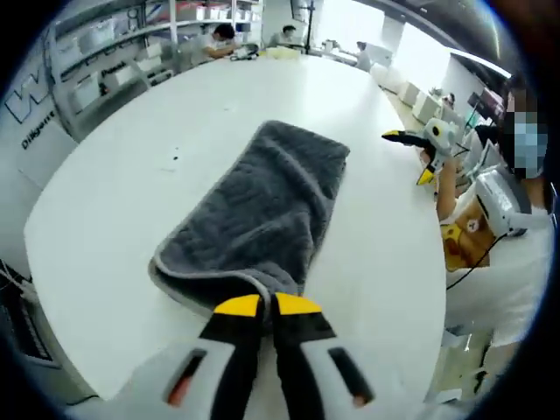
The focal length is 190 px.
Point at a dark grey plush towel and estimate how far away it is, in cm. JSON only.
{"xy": [254, 234], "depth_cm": 21.2}
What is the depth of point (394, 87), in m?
3.821
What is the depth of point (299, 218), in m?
0.227
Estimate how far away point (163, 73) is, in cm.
137.1
